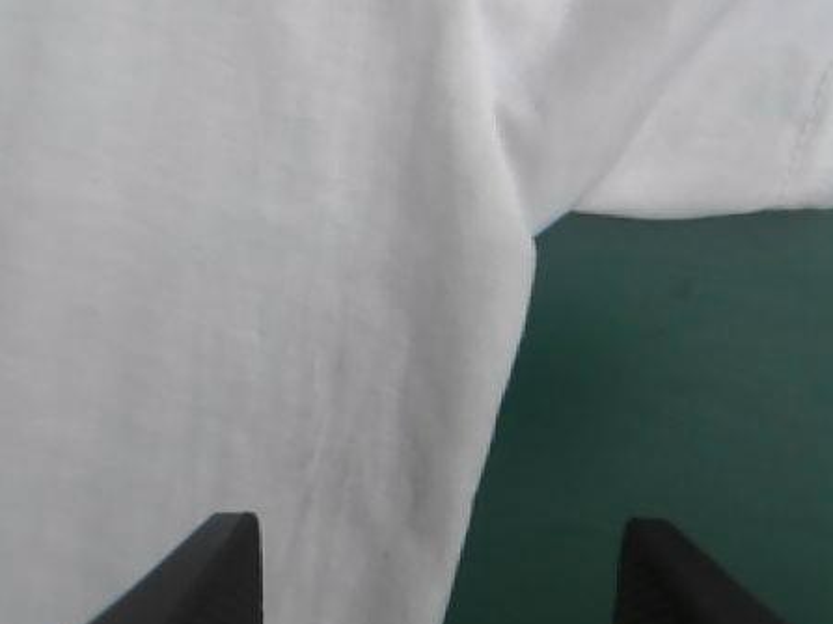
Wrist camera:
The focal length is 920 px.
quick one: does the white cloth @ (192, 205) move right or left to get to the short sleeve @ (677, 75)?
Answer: right
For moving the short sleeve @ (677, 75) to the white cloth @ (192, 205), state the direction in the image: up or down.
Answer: down
